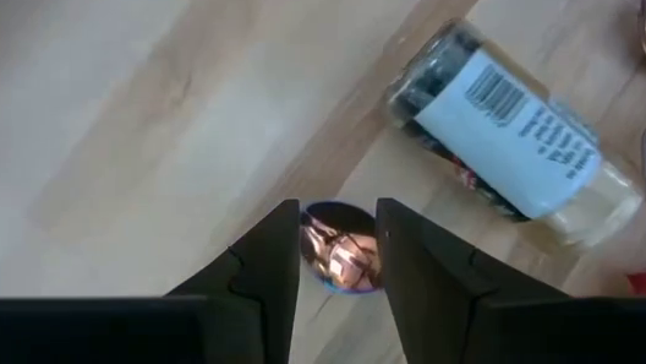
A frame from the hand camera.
Relative to the gripper, is the white label located at 513,136 on the right or the left in this photo? Answer in JSON.
Answer:
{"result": "right"}
What horizontal direction, left or right, takes the white label located at 513,136 to the blue-handled spoon located at 335,256 in this picture? Answer in JSON.
Answer:
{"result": "left"}
If someone slid the white label located at 513,136 over to the blue-handled spoon located at 335,256, would it travel up or down in the frame? Answer in JSON.
Answer:
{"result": "down"}
Would the fingertips end up beyond the blue-handled spoon located at 335,256 if the gripper moved forward exactly 0.04 metres? Answer in JSON.
Answer:
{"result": false}
